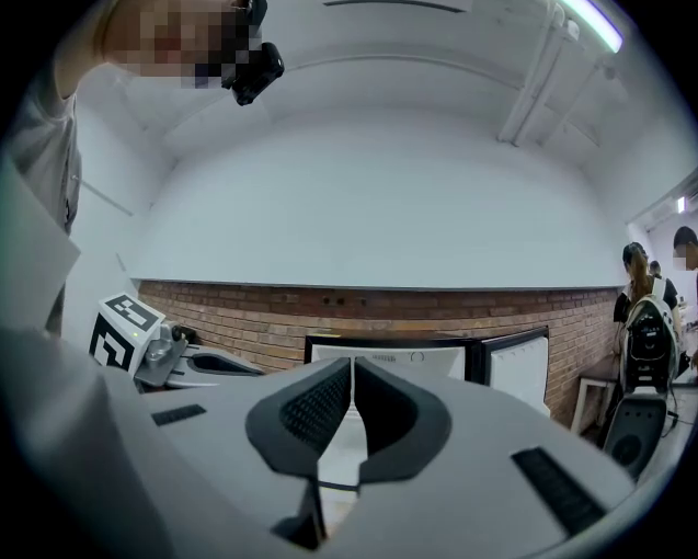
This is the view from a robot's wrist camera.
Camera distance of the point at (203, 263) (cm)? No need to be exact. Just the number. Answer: 85
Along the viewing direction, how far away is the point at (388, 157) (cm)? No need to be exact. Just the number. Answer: 88
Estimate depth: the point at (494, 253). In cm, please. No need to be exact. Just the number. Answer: 67
